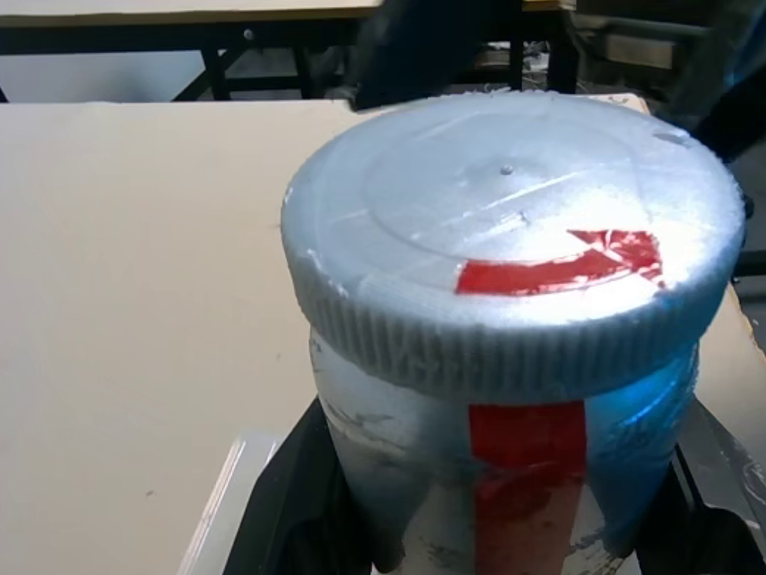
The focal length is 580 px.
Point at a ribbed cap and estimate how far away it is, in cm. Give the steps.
Pixel: (491, 247)
Edges: (285, 247), (738, 247)
Size in the image = 738 - 285 = 453 px
Real size ≈ 5.0 cm
Depth = focal length * real size / size in the image = 580 * 5.0 / 453 = 6.4 cm
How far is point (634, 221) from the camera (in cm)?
6.4
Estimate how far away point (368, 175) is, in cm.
7.3
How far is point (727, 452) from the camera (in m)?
0.09
